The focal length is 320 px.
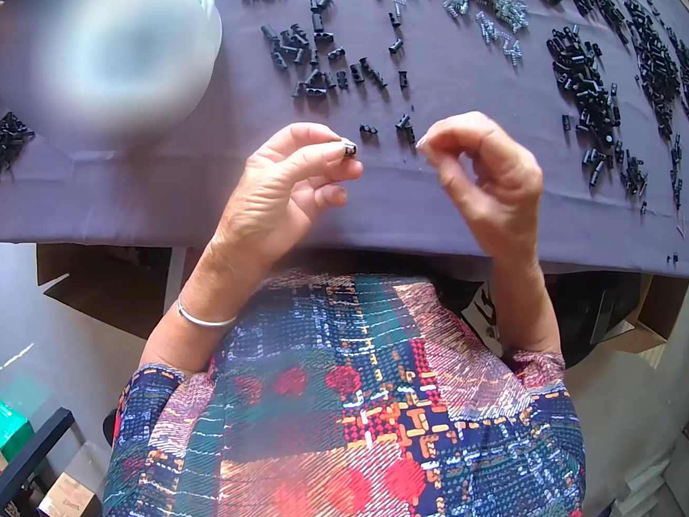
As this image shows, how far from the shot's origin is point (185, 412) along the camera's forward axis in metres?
0.214

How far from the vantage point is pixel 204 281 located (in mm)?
239

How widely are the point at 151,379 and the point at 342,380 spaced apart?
0.556ft

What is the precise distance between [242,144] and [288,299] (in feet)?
0.485

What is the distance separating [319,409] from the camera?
18.7 centimetres

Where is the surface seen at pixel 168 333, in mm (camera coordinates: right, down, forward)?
(-158, 68, 254)

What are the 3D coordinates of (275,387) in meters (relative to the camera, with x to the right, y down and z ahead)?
(-0.045, 0.088, 0.205)

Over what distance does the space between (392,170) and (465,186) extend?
0.353ft

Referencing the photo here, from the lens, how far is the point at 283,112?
0.270 meters

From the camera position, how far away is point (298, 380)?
20.5 centimetres

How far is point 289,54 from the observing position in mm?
253

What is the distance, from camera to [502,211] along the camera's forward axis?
0.630 feet

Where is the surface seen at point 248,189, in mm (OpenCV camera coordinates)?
(-65, -48, 212)

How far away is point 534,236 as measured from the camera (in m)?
0.202

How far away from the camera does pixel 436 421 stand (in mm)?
178

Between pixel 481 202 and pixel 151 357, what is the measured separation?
311 mm
